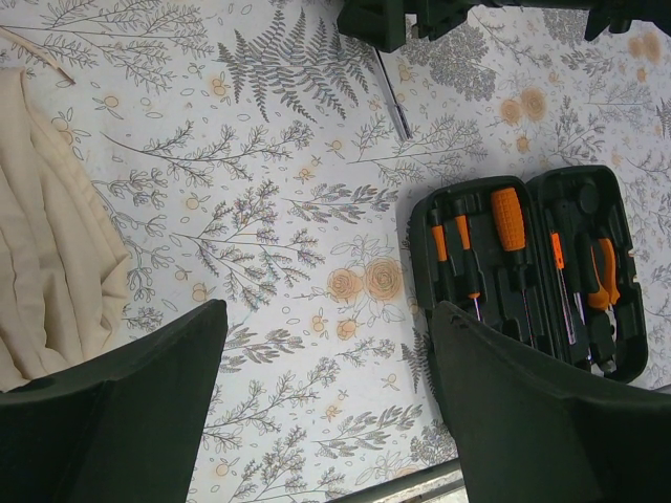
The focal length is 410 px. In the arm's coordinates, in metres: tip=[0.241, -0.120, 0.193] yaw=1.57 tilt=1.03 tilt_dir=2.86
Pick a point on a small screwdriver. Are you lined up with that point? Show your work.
Small screwdriver: pixel (472, 277)
Spot straight below the gripper: (232, 299)
Offset right in the picture ≈ 0.214 m
Offset up in the picture ≈ 0.021 m
Picture right, in the arm's axes = (cos(yaw), sin(yaw)) = (cos(1.57), sin(1.57)) = (0.001, 1.000)
Picture up, in the arm's axes = (-sin(yaw), cos(yaw)) = (-1.000, 0.001)
Move = offset right × picture right + offset up × picture up = 0.214 × (0.001, 1.000) + 0.021 × (-1.000, 0.001) = (-0.021, 0.214) m
New position = tip + move = (0.241, -0.120) + (-0.021, 0.214) = (0.220, 0.094) m
Distance to move = √((-0.021)² + 0.214²) = 0.215 m
Lined up (within 0.02 m)? 0.215 ≥ 0.02, so no
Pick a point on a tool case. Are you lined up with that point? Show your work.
Tool case: pixel (539, 292)
Spot straight below the gripper: (232, 299)
Offset right in the picture ≈ 0.304 m
Offset up in the picture ≈ 0.006 m
Picture right, in the arm's axes = (cos(yaw), sin(yaw)) = (cos(1.57), sin(1.57)) = (0.001, 1.000)
Picture up, in the arm's axes = (-sin(yaw), cos(yaw)) = (-1.000, 0.001)
Move = offset right × picture right + offset up × picture up = 0.304 × (0.001, 1.000) + 0.006 × (-1.000, 0.001) = (-0.006, 0.304) m
New position = tip + move = (0.241, -0.120) + (-0.006, 0.304) = (0.235, 0.184) m
Distance to move = √((-0.006)² + 0.304²) = 0.304 m
Lined up (within 0.02 m)? 0.304 ≥ 0.02, so no
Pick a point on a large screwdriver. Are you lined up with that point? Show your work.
Large screwdriver: pixel (506, 209)
Spot straight below the gripper: (232, 299)
Offset right in the picture ≈ 0.257 m
Offset up in the picture ≈ 0.088 m
Picture right, in the arm's axes = (cos(yaw), sin(yaw)) = (cos(1.57), sin(1.57)) = (0.001, 1.000)
Picture up, in the arm's axes = (-sin(yaw), cos(yaw)) = (-1.000, 0.001)
Move = offset right × picture right + offset up × picture up = 0.257 × (0.001, 1.000) + 0.088 × (-1.000, 0.001) = (-0.088, 0.257) m
New position = tip + move = (0.241, -0.120) + (-0.088, 0.257) = (0.153, 0.137) m
Distance to move = √((-0.088)² + 0.257²) = 0.272 m
Lined up (within 0.02 m)? 0.272 ≥ 0.02, so no
